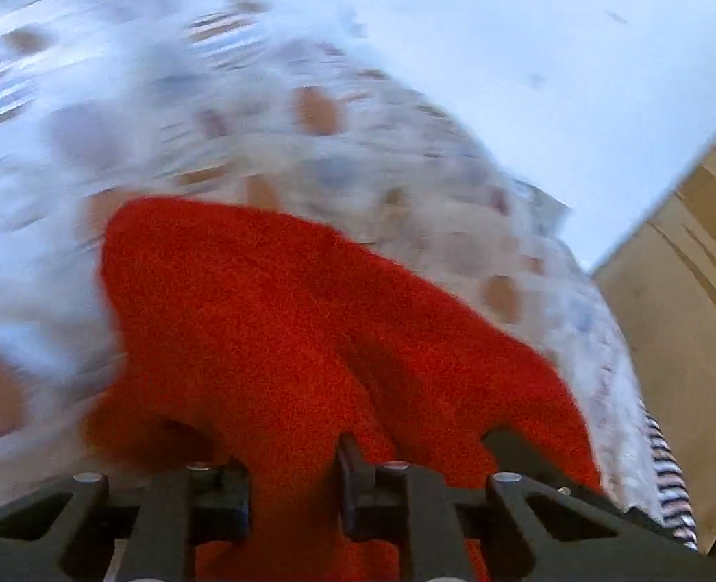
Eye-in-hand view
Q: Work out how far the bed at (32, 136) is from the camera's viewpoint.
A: It's about 26.9 cm away.
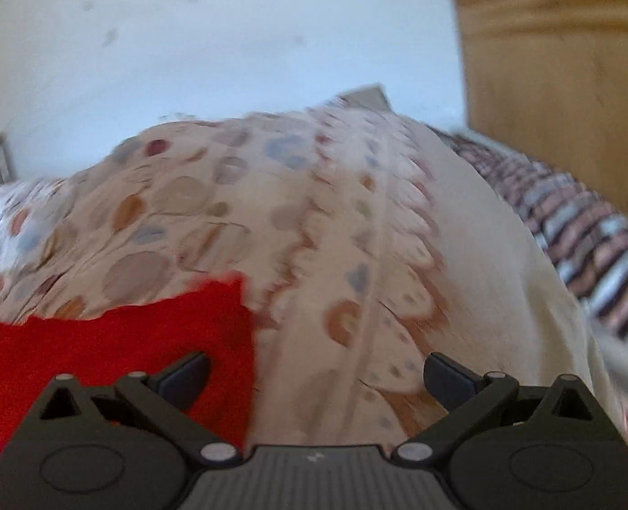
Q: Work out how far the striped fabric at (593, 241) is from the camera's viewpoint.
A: It's about 25.1 cm away.
